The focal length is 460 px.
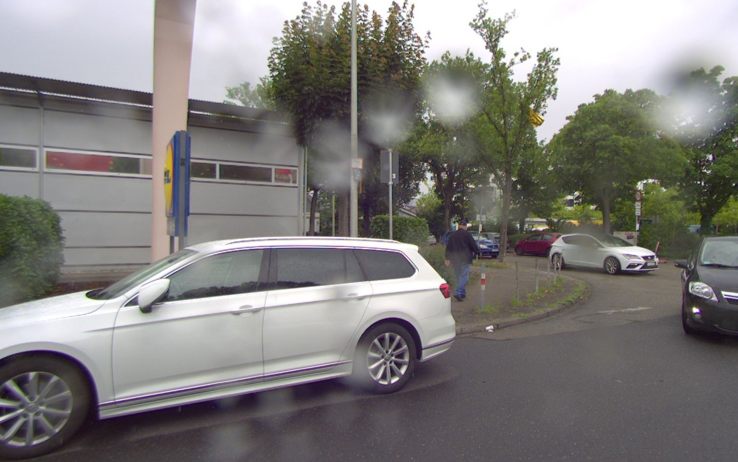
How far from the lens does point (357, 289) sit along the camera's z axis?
14.3ft

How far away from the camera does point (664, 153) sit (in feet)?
69.8

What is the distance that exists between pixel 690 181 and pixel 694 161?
2.48 meters

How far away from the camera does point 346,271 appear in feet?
14.4

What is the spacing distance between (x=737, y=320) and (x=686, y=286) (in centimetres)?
79

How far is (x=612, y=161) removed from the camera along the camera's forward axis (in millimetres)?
22547

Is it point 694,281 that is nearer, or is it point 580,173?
point 694,281

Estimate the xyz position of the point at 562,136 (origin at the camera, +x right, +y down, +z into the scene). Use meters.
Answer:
(10.13, -4.77, 23.88)

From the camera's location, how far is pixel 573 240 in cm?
1811

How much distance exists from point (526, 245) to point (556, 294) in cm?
1977

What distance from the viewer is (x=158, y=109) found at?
10024 mm

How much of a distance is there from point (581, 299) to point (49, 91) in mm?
14645

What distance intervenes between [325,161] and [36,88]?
8.54 m

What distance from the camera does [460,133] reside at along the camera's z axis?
1830 centimetres

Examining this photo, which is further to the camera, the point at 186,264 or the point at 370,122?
the point at 370,122

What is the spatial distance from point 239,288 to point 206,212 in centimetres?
1200

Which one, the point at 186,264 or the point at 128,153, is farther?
the point at 128,153

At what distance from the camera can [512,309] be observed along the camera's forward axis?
8.29 meters

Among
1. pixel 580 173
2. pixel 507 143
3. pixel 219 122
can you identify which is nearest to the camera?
pixel 219 122

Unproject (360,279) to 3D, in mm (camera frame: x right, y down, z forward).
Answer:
(-83, 447, 4432)

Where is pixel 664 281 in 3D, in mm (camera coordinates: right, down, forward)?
(8468, 1376, 12998)

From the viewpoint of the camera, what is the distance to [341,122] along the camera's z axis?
33.0 feet

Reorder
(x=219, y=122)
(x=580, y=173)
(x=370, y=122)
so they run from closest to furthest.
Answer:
(x=370, y=122) < (x=219, y=122) < (x=580, y=173)
